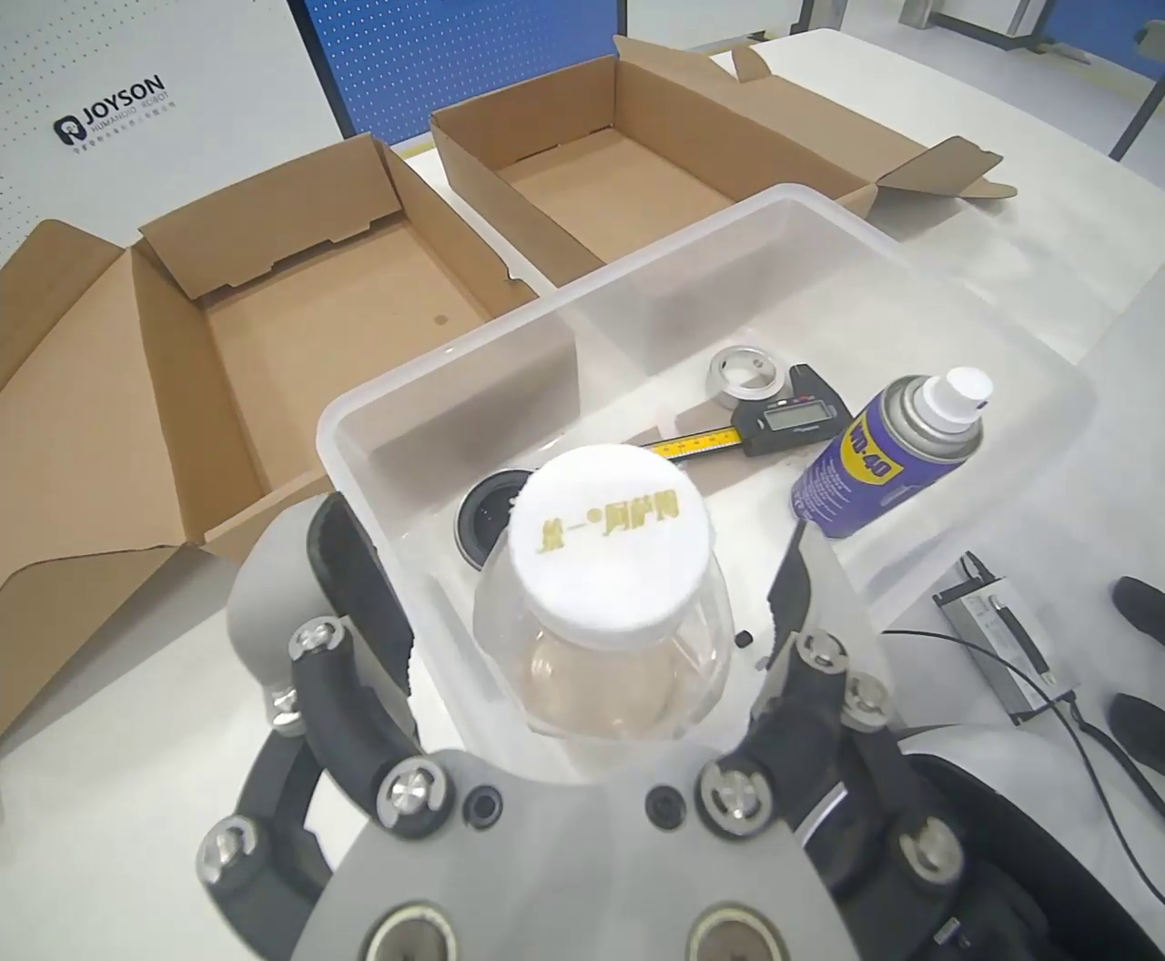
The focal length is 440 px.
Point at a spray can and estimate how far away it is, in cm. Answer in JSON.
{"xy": [920, 429], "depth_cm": 16.5}
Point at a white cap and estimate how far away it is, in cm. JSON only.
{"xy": [948, 401], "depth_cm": 15.7}
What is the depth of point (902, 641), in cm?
22.4
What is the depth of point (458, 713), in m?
0.134
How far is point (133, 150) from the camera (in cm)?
144.9
